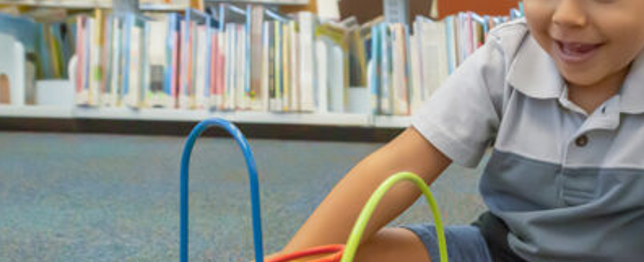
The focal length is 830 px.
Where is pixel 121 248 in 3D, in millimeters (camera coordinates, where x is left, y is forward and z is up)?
(302, 1271, -177)

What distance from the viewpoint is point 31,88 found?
2.65 m

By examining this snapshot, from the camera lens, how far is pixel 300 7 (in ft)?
11.9

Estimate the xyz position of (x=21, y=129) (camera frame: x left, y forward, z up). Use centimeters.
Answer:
(94, 269, 0)

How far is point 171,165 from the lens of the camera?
200 centimetres

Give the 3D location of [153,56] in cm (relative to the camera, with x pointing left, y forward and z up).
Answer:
(48, 244, 22)

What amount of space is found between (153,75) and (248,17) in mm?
340

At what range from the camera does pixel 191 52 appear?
241cm

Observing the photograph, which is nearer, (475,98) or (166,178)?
(475,98)

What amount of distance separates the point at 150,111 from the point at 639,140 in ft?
6.38

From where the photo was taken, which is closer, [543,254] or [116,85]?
[543,254]

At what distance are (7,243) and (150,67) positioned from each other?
46.9 inches

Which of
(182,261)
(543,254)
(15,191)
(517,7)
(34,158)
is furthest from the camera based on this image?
(517,7)

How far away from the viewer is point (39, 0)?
11.6ft

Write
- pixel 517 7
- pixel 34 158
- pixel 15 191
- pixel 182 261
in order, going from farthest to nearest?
1. pixel 517 7
2. pixel 34 158
3. pixel 15 191
4. pixel 182 261

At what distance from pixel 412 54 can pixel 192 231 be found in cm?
107

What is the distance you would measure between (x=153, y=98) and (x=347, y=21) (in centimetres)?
62

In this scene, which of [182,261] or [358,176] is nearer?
[182,261]

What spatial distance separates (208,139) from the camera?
244 centimetres

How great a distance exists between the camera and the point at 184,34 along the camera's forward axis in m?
2.41

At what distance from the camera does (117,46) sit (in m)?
2.46

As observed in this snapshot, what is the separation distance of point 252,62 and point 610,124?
1759 mm

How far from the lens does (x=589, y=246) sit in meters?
0.70
